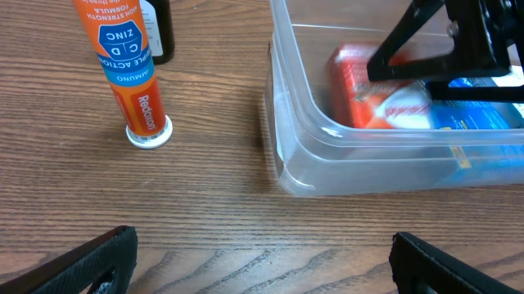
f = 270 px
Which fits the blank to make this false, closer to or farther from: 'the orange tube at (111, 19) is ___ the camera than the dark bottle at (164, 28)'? Farther from
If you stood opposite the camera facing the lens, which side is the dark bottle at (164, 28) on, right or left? Right
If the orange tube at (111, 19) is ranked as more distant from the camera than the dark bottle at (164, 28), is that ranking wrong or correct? Wrong
